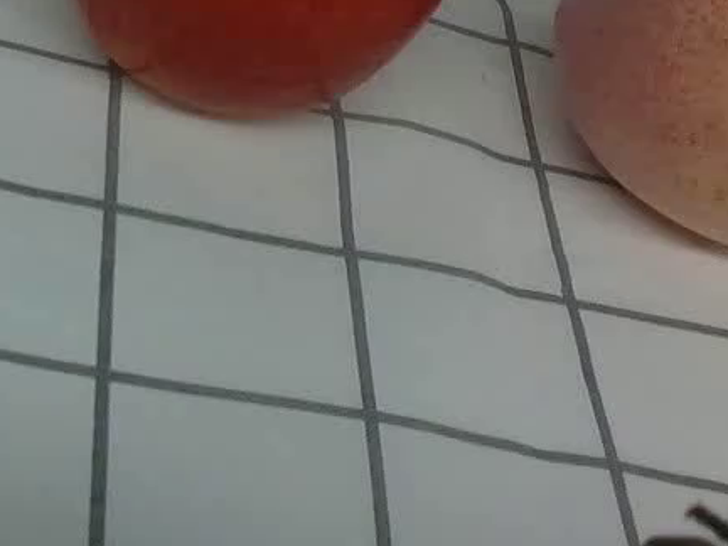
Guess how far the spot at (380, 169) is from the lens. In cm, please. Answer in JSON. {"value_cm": 29.6}
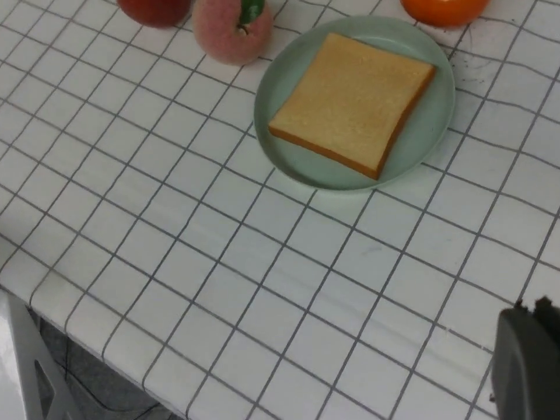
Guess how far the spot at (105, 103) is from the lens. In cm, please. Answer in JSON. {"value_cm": 60.2}
